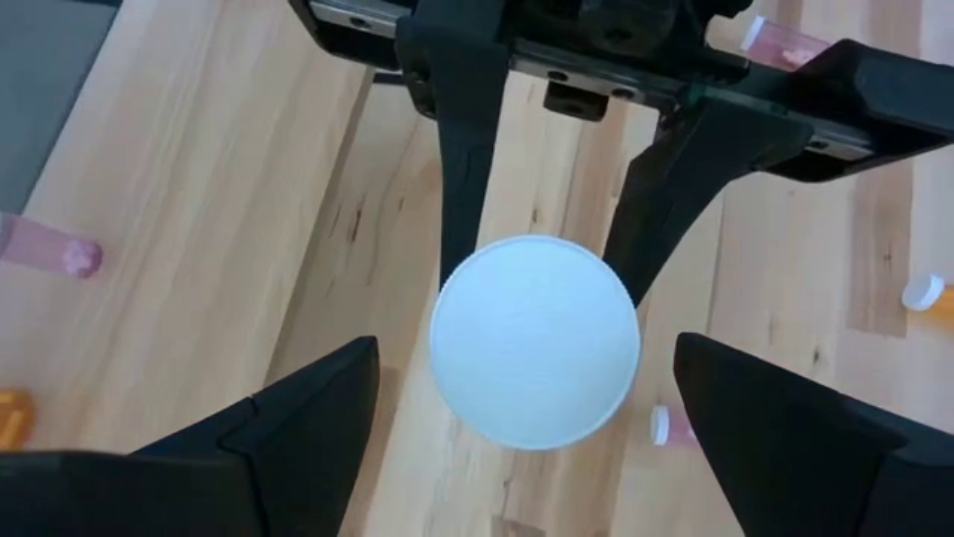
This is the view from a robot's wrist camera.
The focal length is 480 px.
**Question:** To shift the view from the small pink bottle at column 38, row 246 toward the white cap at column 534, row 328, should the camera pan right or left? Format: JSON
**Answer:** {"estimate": "right"}

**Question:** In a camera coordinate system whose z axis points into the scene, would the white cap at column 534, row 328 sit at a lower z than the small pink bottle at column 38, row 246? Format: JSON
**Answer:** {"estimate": "yes"}

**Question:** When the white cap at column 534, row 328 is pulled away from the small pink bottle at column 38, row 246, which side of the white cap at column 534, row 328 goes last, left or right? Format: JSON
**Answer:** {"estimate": "left"}

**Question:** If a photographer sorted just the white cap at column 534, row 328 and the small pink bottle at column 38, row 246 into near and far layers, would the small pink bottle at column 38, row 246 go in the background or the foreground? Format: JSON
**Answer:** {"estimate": "the background"}

